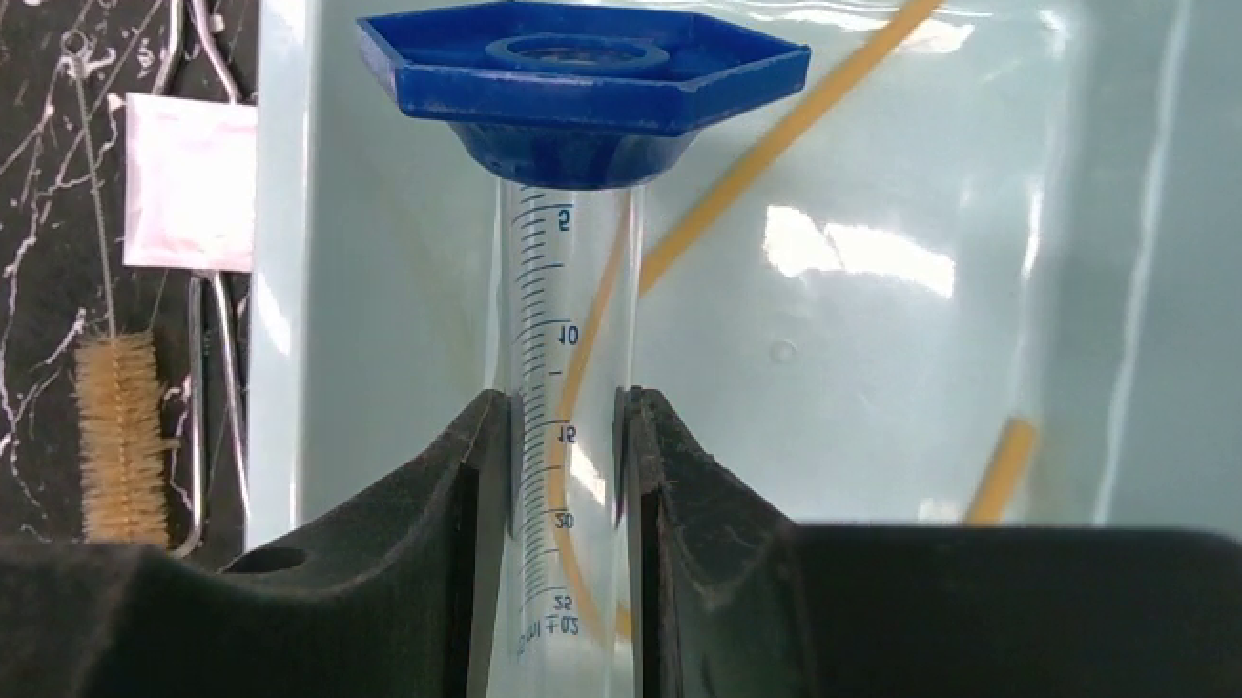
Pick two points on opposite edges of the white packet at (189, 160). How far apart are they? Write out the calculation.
True size ≈ 5.8 cm
Edges: (186, 268), (192, 100)
Size in pixels = sqrt((192 - 186)^2 + (268 - 100)^2) = 168 px
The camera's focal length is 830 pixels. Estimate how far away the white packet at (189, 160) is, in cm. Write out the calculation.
Distance = focal length * true size / size in pixels = 830 * 5.8 / 168 = 28.7 cm
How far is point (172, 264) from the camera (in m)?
0.288
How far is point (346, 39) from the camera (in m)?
0.147
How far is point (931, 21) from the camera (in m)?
0.256
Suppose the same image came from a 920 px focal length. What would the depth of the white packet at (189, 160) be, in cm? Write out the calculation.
Distance = focal length * true size / size in pixels = 920 * 5.8 / 168 = 31.8 cm
